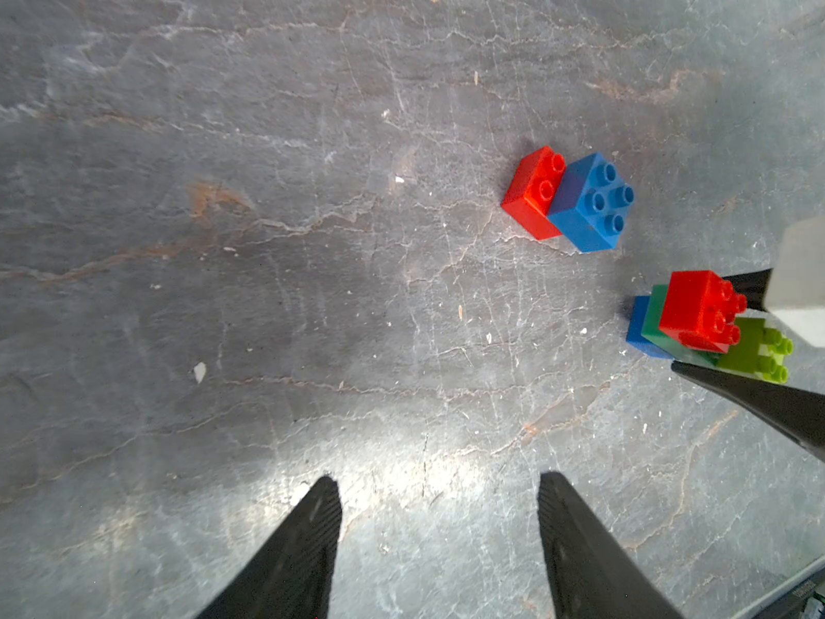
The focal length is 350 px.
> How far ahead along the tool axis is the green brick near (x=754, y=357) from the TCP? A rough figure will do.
3 in
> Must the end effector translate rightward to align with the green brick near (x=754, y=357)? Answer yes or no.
yes
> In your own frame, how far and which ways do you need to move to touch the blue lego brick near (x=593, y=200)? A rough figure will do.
3 in to the right, 2 in up and 4 in forward
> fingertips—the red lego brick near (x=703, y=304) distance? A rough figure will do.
6 in
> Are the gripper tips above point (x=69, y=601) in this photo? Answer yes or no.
yes
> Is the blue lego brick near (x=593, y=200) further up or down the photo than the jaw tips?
up
